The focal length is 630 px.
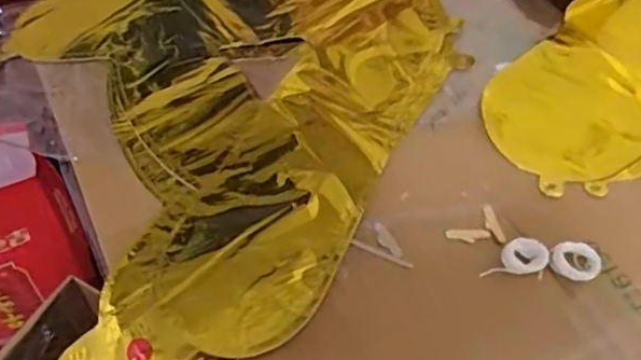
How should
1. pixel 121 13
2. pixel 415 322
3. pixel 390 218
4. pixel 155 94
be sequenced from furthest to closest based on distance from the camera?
pixel 121 13 → pixel 155 94 → pixel 390 218 → pixel 415 322

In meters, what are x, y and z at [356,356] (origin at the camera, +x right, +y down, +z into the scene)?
(0.020, 0.101, 0.369)

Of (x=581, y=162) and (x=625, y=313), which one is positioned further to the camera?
(x=581, y=162)

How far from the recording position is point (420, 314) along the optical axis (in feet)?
1.266

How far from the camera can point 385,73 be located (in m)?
0.504

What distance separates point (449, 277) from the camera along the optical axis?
40.0 cm

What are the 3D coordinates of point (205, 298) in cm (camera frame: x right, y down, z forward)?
(-7.1, 7.2, 38.3)

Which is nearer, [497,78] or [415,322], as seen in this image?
[415,322]

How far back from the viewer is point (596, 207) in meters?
0.440

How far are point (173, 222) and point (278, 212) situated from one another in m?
0.071

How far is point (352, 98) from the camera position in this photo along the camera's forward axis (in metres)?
0.489

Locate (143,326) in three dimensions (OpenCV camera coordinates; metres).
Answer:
(-0.105, 0.086, 0.369)

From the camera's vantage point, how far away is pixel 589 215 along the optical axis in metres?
0.436

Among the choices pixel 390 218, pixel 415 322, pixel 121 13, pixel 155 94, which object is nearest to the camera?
pixel 415 322

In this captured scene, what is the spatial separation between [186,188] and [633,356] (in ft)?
0.963

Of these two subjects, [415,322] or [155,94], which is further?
[155,94]

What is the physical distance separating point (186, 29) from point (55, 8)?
136mm

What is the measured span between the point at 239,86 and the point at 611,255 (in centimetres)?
28.4

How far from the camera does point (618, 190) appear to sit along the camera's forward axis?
44.9cm

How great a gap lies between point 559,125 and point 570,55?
8.5 centimetres

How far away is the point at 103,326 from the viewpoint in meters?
0.376

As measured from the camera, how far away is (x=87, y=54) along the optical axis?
515 millimetres

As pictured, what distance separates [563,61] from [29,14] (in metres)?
0.473
